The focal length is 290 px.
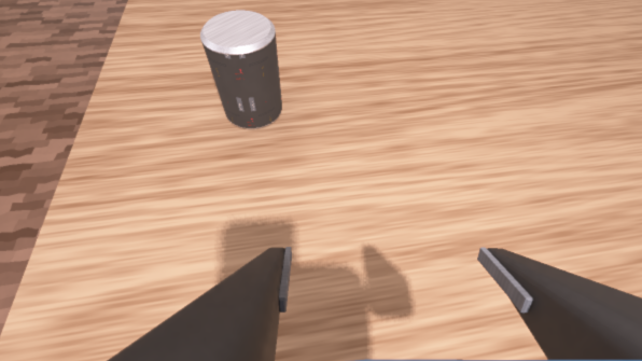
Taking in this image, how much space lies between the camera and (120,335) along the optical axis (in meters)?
0.230

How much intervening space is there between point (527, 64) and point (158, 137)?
540mm

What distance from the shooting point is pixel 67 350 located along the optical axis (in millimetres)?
223

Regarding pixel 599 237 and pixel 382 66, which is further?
pixel 382 66

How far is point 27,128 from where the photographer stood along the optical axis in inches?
49.15

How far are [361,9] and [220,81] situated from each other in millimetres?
353

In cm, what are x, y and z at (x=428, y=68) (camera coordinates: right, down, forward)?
(16.0, -16.9, 43.3)

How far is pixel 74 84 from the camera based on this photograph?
1413mm

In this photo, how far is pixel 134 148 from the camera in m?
0.331

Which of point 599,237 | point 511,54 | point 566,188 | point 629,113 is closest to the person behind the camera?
point 599,237

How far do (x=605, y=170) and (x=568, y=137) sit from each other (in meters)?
0.054

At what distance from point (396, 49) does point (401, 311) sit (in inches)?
15.22

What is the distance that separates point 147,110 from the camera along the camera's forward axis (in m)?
0.364

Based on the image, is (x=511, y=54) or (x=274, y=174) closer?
(x=274, y=174)

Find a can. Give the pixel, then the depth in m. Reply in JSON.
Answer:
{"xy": [245, 67], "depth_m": 0.277}

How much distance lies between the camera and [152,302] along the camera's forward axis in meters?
0.244

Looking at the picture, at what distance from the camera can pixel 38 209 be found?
3.432 ft

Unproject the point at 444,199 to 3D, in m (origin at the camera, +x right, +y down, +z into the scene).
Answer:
(0.132, 0.020, 0.312)
